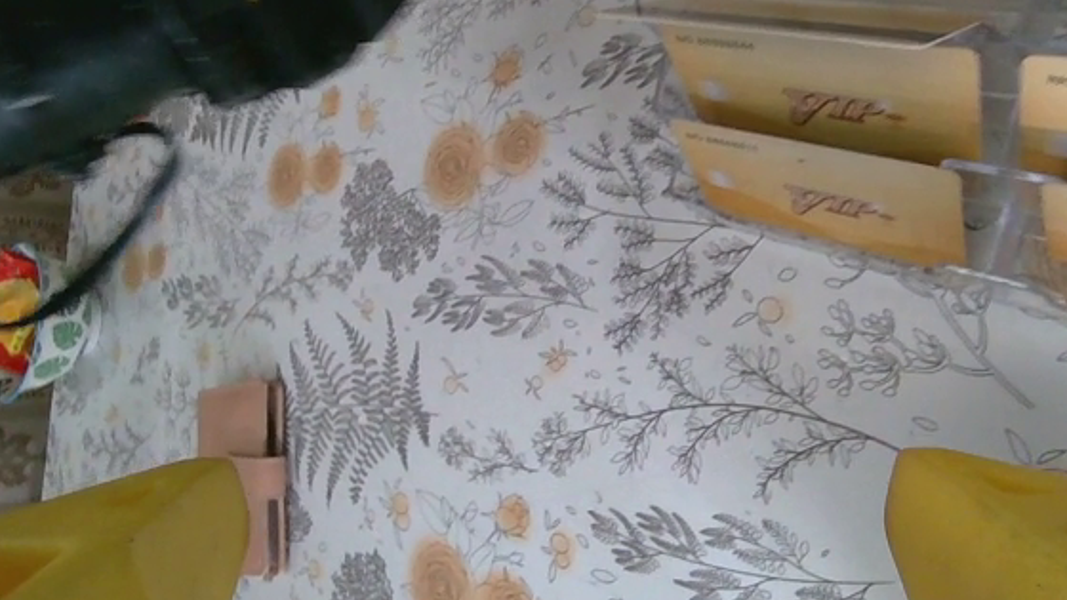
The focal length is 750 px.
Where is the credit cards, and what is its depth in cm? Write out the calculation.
Pixel: (820, 96)
Endpoints: (679, 78), (981, 109)
Apparent size = sqrt((981 - 679)^2 + (109 - 78)^2) = 304 px
Real size: about 8.3 cm
Depth = focal length * real size / apparent size = 750 * 8.3 / 304 = 20.5 cm
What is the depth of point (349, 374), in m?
0.396
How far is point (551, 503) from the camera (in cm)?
30.3
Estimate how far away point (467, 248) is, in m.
0.351
